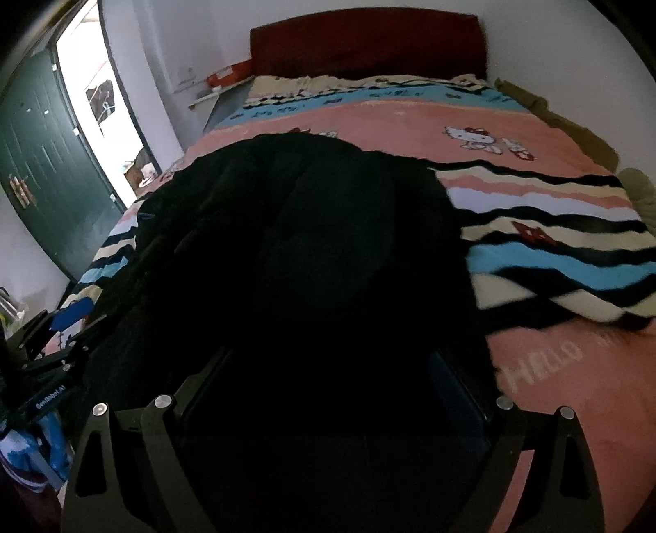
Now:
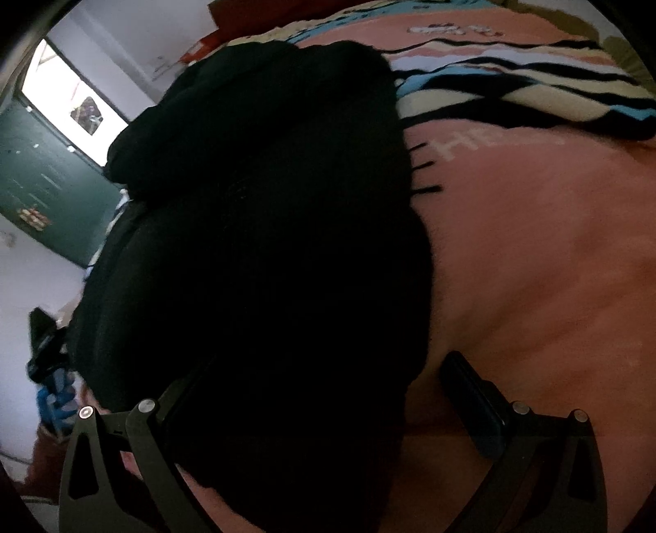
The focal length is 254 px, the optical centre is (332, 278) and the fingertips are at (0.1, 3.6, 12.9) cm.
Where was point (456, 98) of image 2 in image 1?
[518, 293]
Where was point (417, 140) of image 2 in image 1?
[496, 361]
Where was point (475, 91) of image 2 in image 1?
[532, 287]
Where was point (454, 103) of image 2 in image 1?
[516, 299]
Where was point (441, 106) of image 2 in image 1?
[507, 301]
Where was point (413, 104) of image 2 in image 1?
[486, 291]
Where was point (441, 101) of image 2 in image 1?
[508, 294]
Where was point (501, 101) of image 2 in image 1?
[548, 301]
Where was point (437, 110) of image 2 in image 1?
[504, 305]
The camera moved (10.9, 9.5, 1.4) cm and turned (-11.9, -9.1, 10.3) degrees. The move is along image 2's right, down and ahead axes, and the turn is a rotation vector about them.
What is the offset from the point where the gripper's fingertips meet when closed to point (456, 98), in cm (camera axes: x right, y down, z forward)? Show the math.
Same point in image 1: (518, 293)
Lens distortion: too large to triangulate
Depth by eye: about 15.6 cm
Right of the camera: about 10.5 cm
Down from the camera: about -15.4 cm
Offset = (right, down, depth) - fingertips = (10.5, -15.4, 15.6) - (0.1, 3.6, 12.9) = (10.4, -19.0, 2.7) cm
Would the fingertips close on that exact spot? no
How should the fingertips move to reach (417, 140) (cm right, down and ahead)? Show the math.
Same point in image 1: (496, 361)
Lens distortion: too large to triangulate
Depth by eye: about 13.6 cm
Right of the camera: about 5.4 cm
Down from the camera: about -8.7 cm
Offset = (right, down, depth) - fingertips = (5.4, -8.7, 13.6) - (0.1, 3.6, 12.9) = (5.3, -12.3, 0.7) cm
Would the fingertips close on that exact spot? no
